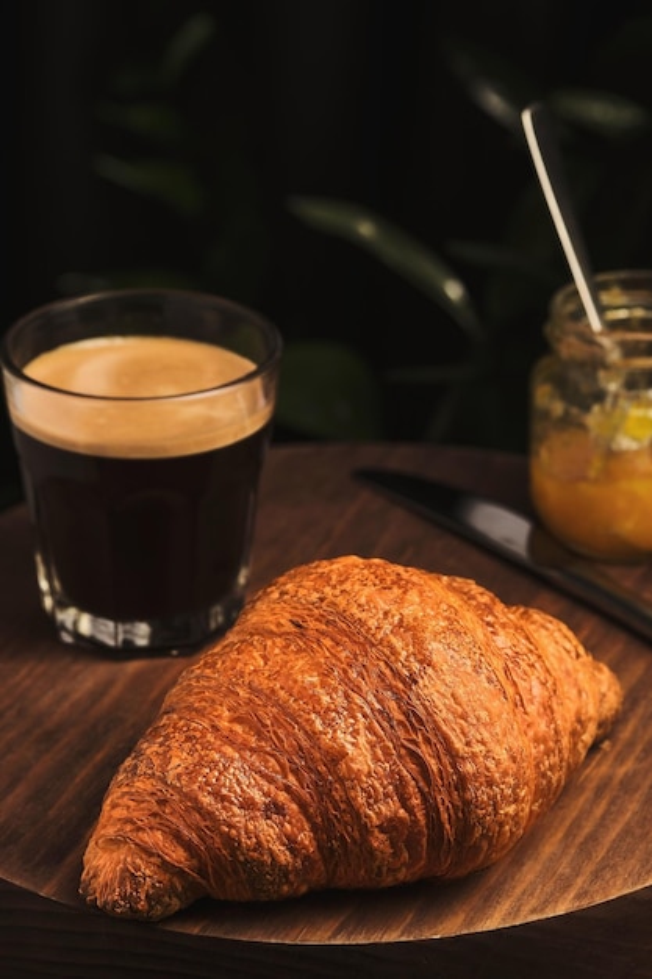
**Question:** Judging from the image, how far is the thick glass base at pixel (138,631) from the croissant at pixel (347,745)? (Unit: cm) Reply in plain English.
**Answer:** From the thick glass base at pixel (138,631) to the croissant at pixel (347,745) it is 13.4 cm.

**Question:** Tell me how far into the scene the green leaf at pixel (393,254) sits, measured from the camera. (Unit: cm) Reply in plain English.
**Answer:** Seen from the camera, the green leaf at pixel (393,254) lies at a depth of 102.5 cm.

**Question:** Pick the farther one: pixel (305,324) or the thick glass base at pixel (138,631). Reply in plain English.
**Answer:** In terms of distance to the camera, between pixel (305,324) and the thick glass base at pixel (138,631) the larger belongs to pixel (305,324).

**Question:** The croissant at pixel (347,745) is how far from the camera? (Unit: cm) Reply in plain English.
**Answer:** The croissant at pixel (347,745) lies at roughly 65.0 cm from the camera.

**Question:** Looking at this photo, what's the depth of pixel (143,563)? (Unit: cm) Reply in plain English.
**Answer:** Pixel (143,563) sits 75.8 cm from the camera.

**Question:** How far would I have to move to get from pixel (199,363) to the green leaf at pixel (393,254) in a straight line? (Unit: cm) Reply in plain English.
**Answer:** Between pixel (199,363) and the green leaf at pixel (393,254), the distance is 25.9 cm.

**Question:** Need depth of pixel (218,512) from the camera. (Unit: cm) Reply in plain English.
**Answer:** In this image, the depth of pixel (218,512) is roughly 76.5 cm.

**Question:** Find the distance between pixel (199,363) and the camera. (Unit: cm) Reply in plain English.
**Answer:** Relative to the camera, pixel (199,363) sits at a depth of 78.2 cm.

